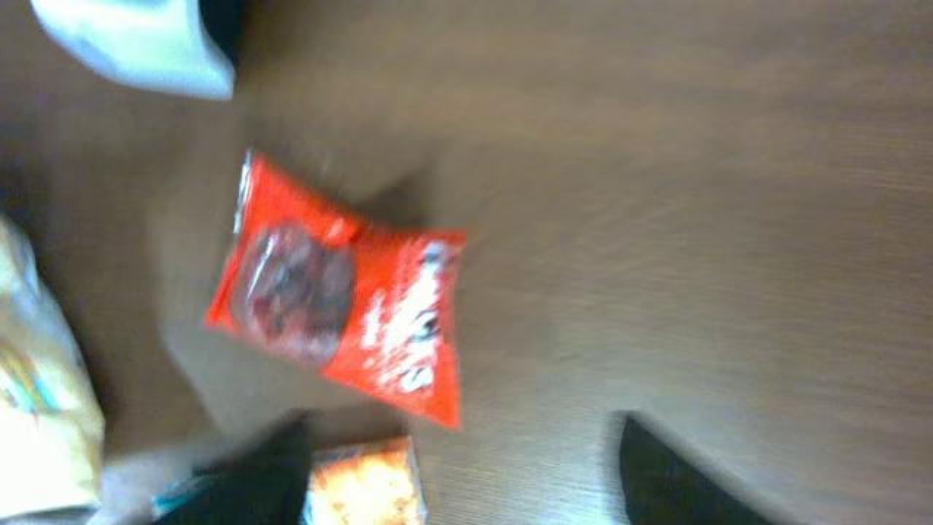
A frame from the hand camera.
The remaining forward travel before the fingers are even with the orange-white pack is 15.9 cm.
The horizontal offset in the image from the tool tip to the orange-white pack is 7.1 cm left.
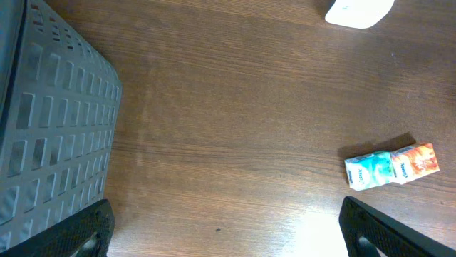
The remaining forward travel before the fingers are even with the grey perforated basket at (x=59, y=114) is 13.0 cm.
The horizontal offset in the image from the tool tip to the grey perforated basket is 16.1 cm left.
